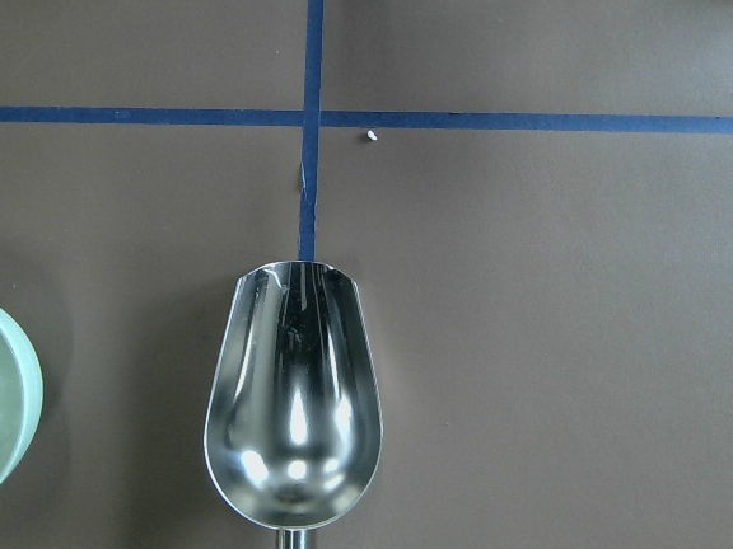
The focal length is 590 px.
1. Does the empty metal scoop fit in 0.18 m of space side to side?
yes
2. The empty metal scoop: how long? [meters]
~0.148 m
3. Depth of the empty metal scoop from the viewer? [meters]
~0.334 m
